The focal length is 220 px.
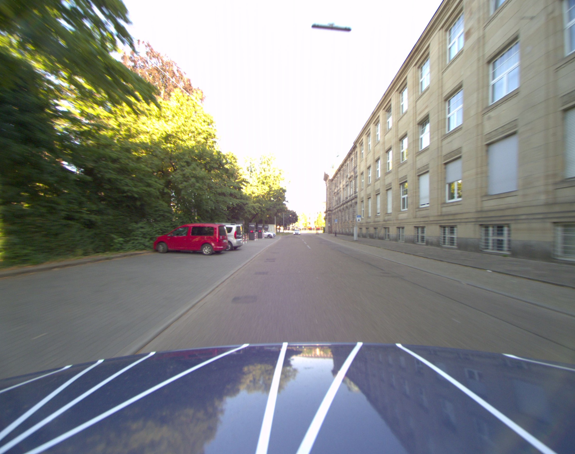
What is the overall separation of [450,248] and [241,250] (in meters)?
13.9

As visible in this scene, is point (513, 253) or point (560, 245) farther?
point (513, 253)

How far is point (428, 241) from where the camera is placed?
53.4ft

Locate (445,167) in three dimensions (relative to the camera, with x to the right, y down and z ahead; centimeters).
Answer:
(1054, -394, 1496)

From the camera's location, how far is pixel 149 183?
1214cm

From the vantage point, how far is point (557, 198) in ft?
27.6

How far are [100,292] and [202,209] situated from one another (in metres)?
15.5

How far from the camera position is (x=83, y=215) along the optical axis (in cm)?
966

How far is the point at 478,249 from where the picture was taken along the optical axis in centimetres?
1166

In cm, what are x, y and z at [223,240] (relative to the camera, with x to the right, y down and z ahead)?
(-373, 78, 1275)

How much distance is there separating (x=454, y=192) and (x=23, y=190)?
2238cm

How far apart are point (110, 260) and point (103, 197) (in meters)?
3.41

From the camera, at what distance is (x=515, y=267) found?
8436 millimetres

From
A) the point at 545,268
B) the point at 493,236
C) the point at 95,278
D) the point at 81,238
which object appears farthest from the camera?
the point at 493,236

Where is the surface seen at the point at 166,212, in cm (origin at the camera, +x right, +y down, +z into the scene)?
(-842, -102, 1531)

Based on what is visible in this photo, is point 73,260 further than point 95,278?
Yes

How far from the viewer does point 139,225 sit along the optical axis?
43.0 feet

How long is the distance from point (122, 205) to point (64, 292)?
7.51 metres

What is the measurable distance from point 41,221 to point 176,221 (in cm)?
886

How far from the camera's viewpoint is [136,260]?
10.4 meters

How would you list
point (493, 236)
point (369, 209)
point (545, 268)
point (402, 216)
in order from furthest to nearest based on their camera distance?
point (369, 209) > point (402, 216) > point (493, 236) > point (545, 268)

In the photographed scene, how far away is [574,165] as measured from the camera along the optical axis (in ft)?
26.6

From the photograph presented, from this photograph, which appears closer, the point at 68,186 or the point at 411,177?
the point at 68,186
